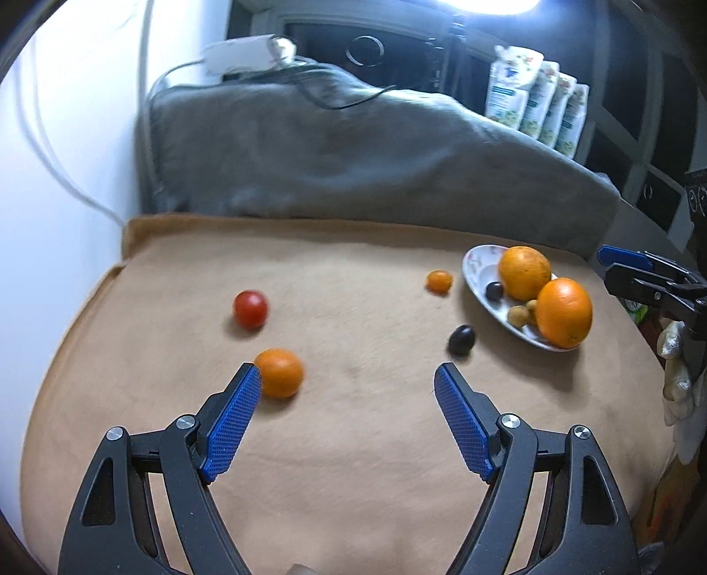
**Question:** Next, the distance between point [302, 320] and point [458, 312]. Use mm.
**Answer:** Around 157 millimeters.

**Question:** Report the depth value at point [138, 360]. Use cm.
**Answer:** I'd say 17.2 centimeters.

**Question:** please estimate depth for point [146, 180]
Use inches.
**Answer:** About 10.5 inches from the camera.

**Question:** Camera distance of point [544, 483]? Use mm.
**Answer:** It's roughly 129 millimeters from the lens.

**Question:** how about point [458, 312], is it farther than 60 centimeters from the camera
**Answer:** Nope.

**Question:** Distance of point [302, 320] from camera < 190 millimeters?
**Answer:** Nope.

